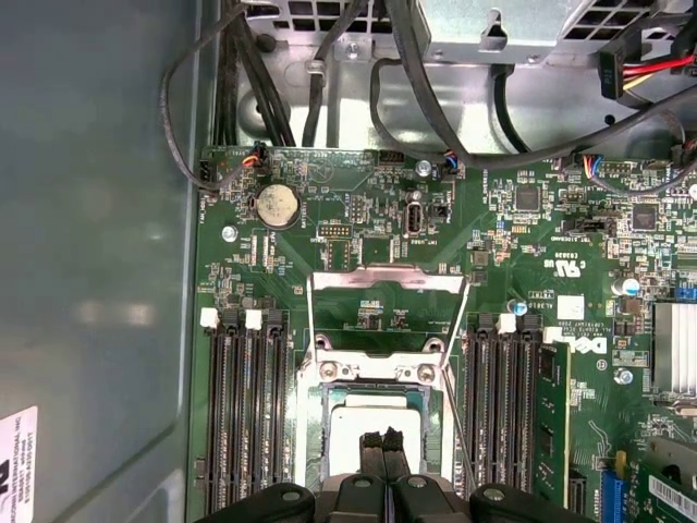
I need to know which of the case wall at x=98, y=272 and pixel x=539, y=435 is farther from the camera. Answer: My answer is pixel x=539, y=435.
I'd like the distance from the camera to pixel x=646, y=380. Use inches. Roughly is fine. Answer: I'd say 8 in.
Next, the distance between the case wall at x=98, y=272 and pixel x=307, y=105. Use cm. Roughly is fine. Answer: It's about 14 cm.
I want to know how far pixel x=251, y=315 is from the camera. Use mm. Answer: Estimated at 193 mm.
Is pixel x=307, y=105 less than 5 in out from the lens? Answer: no
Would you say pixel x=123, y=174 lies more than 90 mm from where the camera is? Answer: yes
